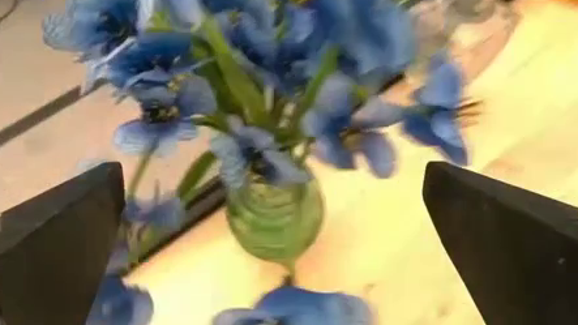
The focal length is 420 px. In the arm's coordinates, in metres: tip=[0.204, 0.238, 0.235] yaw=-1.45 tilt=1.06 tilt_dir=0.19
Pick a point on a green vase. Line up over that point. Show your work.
Green vase: at (274, 218)
Where the gripper would land: below the image
Gap right in the image ≈ -0.006 m
Gap up in the image ≈ 0.076 m
Image right, in the arm's axes = (cos(yaw), sin(yaw)) = (cos(-1.45), sin(-1.45)) = (0.121, -0.993)
Image up, in the arm's axes = (-sin(yaw), cos(yaw)) = (0.993, 0.121)
Move = gap right × image right + gap up × image up = -0.006 × (0.121, -0.993) + 0.076 × (0.993, 0.121) = (0.075, 0.015) m
Goal = tip + move = (0.204, 0.238) + (0.075, 0.015) = (0.279, 0.253) m
Length of the move = √(0.075² + 0.015²) = 0.076 m
Lined up already (within 0.02 m)? 0.076 ≥ 0.02, so no
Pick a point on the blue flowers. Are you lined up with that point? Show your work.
Blue flowers: at (245, 46)
Where the gripper would land: below the image
Gap right in the image ≈ -0.009 m
Gap up in the image ≈ 0.085 m
Image right, in the arm's axes = (cos(yaw), sin(yaw)) = (cos(-1.45), sin(-1.45)) = (0.121, -0.993)
Image up, in the arm's axes = (-sin(yaw), cos(yaw)) = (0.993, 0.121)
Move = gap right × image right + gap up × image up = -0.009 × (0.121, -0.993) + 0.085 × (0.993, 0.121) = (0.083, 0.019) m
Goal = tip + move = (0.204, 0.238) + (0.083, 0.019) = (0.287, 0.257) m
Length of the move = √(0.083² + 0.019²) = 0.085 m
Lined up (within 0.02 m)? 0.085 ≥ 0.02, so no
